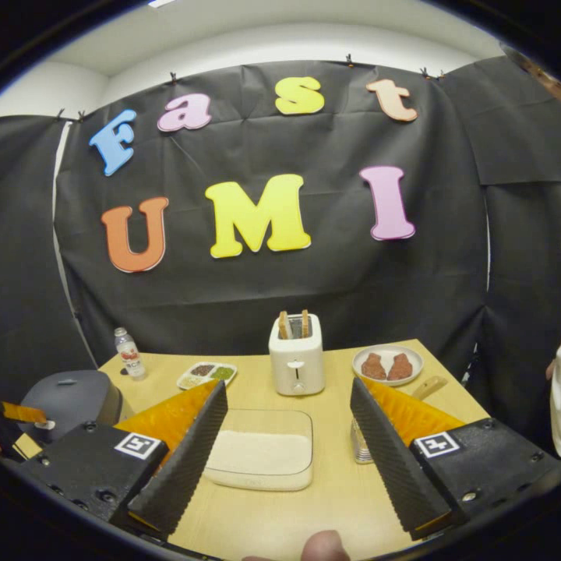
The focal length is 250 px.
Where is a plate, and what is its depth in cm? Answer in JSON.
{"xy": [388, 351], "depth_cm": 69.2}
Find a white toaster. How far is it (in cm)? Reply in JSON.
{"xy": [294, 353], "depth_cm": 53.7}
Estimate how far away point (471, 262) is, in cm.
81.8
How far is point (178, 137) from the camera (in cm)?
75.5
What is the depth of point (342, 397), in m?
0.539
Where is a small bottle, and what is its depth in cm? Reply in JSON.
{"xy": [125, 341], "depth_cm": 60.2}
